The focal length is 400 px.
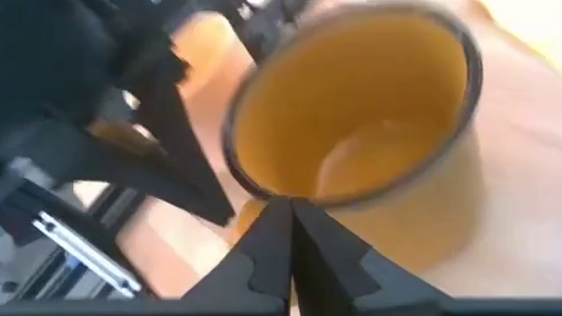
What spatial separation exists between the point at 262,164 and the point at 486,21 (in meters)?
0.405

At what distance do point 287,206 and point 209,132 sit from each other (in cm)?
16.6

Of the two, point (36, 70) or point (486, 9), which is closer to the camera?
point (36, 70)

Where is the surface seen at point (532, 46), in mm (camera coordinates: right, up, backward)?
(263, 117, -427)

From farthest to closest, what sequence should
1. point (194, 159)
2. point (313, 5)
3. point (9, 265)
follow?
point (9, 265)
point (313, 5)
point (194, 159)

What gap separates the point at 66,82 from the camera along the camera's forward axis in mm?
139

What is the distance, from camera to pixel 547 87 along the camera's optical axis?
0.397 meters

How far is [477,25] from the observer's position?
482 mm

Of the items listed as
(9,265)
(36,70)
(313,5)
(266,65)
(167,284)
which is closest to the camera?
(36,70)

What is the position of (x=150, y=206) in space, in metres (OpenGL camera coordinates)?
(-0.189, -0.071, -0.572)

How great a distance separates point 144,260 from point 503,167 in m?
0.429

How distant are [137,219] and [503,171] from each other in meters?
0.462

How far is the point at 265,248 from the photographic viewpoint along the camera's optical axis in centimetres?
7.1

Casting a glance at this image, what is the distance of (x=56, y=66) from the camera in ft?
0.442

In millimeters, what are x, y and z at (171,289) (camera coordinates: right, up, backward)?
(-131, -157, -474)

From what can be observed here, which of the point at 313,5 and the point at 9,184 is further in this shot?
the point at 313,5

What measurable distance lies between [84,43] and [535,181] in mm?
368

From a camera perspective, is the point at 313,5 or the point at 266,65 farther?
the point at 313,5

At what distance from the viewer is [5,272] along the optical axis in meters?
2.104

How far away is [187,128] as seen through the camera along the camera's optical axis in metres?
0.176

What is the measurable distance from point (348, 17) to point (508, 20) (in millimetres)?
348

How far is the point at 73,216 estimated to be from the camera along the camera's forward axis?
1.716ft

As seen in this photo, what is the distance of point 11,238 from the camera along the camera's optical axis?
2222 mm
